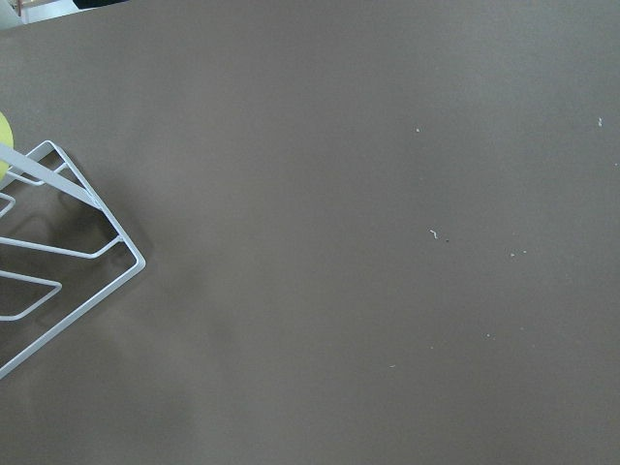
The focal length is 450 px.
Prompt: Find the depth of pixel (x=73, y=347). Measure in cm. Digits only.
Response: 34.7

Prompt: Find the depth of pixel (x=187, y=389). Measure in cm. Digits only.
Response: 33.8

Prompt: Find the depth of pixel (x=577, y=166). Measure in cm. Digits only.
Response: 36.0

Prompt: Find the depth of pixel (x=496, y=315). Measure in cm. Digits only.
Response: 34.0

Prompt: Find the depth of pixel (x=331, y=113). Measure in cm. Digits only.
Response: 37.6

Prompt: Find the depth of pixel (x=242, y=247). Measure in cm. Digits only.
Response: 35.7

Prompt: What's the straight distance from pixel (x=187, y=389) over to pixel (x=496, y=315)? Measure in cm. Digits only.
Response: 23.9

Prompt: Camera distance of pixel (x=378, y=308)? Measure in cm. Digits only.
Response: 34.4

